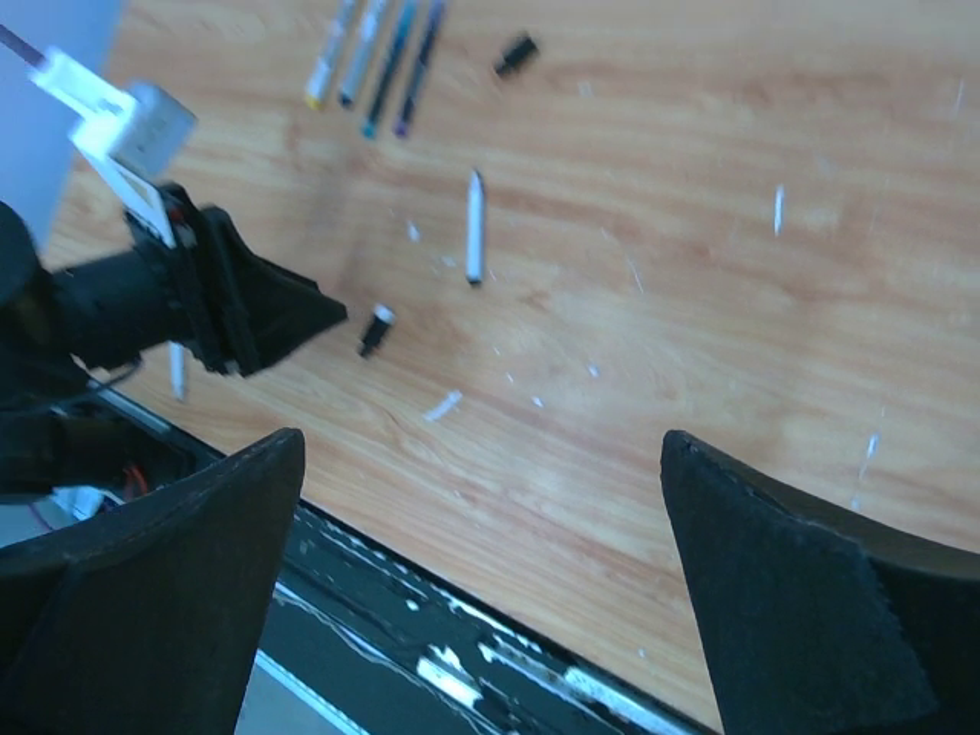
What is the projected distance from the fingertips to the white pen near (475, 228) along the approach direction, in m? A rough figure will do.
~0.27 m

